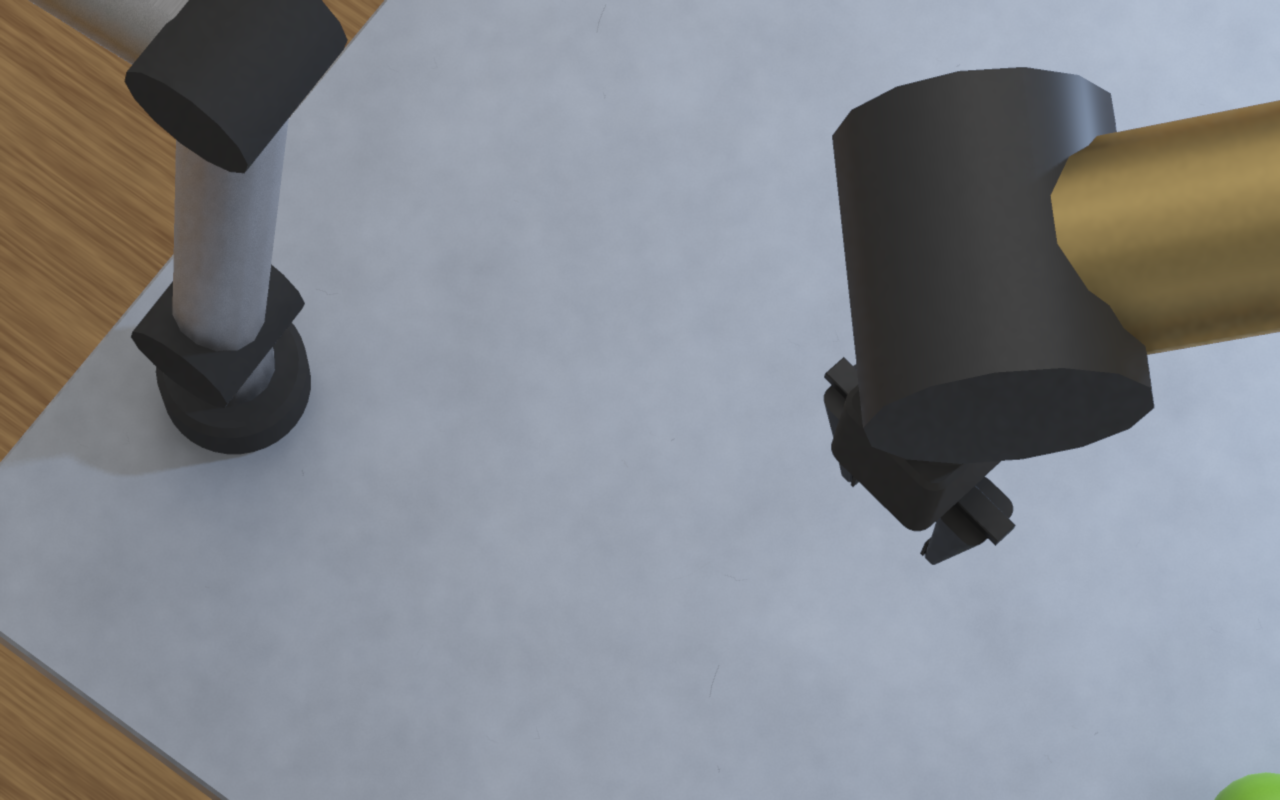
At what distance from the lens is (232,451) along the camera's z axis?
5.718 feet

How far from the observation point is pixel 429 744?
1704mm

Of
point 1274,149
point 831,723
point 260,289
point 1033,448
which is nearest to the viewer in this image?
point 1274,149

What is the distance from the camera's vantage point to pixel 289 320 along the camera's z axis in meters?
1.668

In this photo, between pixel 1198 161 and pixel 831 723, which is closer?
pixel 1198 161

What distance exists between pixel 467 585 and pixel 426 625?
0.097 ft

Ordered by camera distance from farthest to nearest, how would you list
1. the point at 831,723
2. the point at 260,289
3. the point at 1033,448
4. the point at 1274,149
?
the point at 831,723, the point at 260,289, the point at 1033,448, the point at 1274,149

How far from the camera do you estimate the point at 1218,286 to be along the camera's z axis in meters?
1.162

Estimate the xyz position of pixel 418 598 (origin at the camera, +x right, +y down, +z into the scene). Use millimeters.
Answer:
(-113, 101, 1729)

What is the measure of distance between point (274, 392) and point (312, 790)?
203mm

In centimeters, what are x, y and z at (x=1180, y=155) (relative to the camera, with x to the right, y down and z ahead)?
(18.6, -8.4, 116.8)

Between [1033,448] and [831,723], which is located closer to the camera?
[1033,448]

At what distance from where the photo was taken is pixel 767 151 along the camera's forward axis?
5.944 ft

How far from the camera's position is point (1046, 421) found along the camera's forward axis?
1211 millimetres

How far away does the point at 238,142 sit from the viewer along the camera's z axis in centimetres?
127.7

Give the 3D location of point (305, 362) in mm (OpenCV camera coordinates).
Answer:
(-171, -19, 1735)

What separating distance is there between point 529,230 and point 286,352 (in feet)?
0.498

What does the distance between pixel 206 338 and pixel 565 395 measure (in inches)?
8.81

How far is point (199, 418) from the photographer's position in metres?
1.721

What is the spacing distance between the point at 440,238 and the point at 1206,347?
16.04 inches

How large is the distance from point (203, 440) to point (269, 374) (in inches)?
1.98

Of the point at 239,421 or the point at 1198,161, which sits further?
the point at 239,421

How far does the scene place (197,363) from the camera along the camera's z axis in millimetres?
1635
